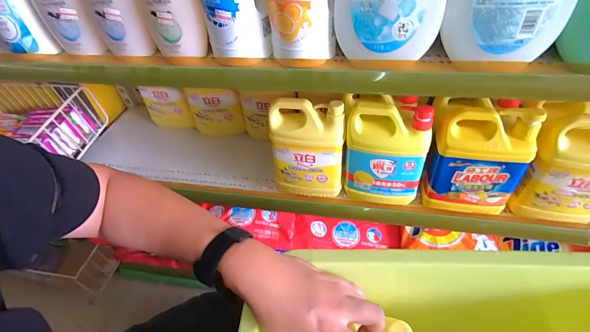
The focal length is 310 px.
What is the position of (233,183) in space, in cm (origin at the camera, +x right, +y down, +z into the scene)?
(-14.6, 4.1, 73.4)

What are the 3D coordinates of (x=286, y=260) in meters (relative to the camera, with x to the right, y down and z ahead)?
(-0.009, 0.103, 0.334)

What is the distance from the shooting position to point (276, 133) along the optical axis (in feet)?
1.911

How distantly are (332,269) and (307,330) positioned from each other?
0.080 metres

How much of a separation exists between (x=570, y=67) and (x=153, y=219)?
1.781 ft

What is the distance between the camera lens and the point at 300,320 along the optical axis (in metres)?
0.294

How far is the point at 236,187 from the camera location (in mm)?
729

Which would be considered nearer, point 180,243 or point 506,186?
point 180,243

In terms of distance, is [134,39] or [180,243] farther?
[134,39]

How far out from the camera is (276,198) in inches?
27.58

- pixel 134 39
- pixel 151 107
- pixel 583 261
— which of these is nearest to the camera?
pixel 583 261

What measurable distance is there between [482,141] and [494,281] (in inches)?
9.73

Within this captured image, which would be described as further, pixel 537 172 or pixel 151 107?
pixel 151 107

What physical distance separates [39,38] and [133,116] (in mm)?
477

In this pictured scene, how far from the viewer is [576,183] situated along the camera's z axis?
51.5cm

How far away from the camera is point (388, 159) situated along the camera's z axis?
0.563m

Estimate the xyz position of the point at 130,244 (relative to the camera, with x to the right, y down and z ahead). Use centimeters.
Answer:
(-19.1, 9.1, 35.8)

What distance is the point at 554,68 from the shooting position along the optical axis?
15.47 inches

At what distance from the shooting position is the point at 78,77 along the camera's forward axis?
0.542 meters

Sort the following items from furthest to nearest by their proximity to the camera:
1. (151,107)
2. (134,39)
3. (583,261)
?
(151,107) → (134,39) → (583,261)

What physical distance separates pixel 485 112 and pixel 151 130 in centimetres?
92.3

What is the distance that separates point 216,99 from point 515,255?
27.08 inches

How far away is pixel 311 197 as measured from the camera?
26.74 inches
